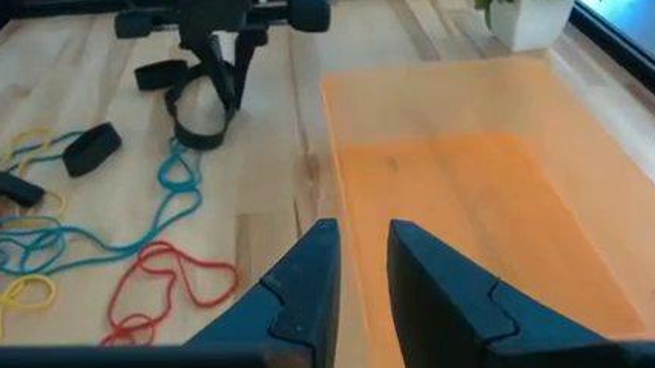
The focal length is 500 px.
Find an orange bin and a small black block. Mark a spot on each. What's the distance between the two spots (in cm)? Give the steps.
Orange bin: at (477, 155), depth ≈ 42.2 cm
Small black block: at (97, 144), depth ≈ 42.0 cm
Gap in the image plane ≈ 32.0 cm
Depth gap = 42.2 - 42.0 = 0.2 cm
Straight-line distance = √(gap in the image plane² + depth gap²) = √(32.0² + 0.2²) = 32.0 cm
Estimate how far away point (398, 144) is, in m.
0.437
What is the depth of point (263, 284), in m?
0.075
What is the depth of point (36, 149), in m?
0.444
